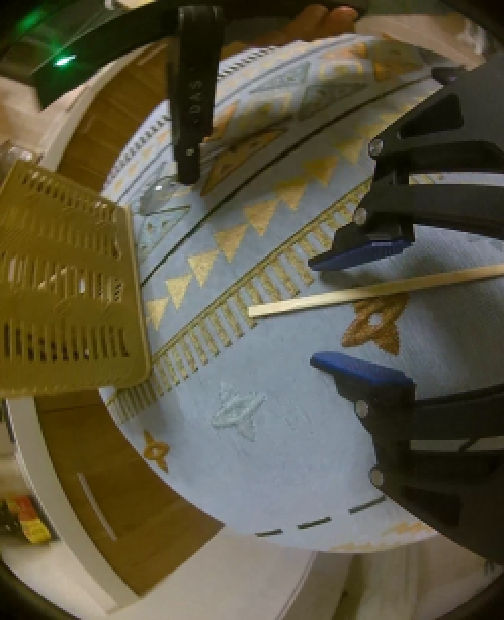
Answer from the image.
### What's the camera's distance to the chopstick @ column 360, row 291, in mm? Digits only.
121

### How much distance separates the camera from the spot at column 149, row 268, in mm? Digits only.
188

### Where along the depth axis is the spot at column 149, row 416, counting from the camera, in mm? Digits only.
177

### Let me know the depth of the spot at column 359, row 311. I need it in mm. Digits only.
121

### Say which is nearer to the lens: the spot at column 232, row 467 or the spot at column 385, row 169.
spot at column 385, row 169

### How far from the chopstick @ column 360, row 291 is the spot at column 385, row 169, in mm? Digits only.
69

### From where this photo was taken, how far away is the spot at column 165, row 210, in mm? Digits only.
189

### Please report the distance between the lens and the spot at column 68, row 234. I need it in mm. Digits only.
133

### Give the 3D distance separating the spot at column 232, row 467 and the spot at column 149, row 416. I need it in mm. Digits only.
86

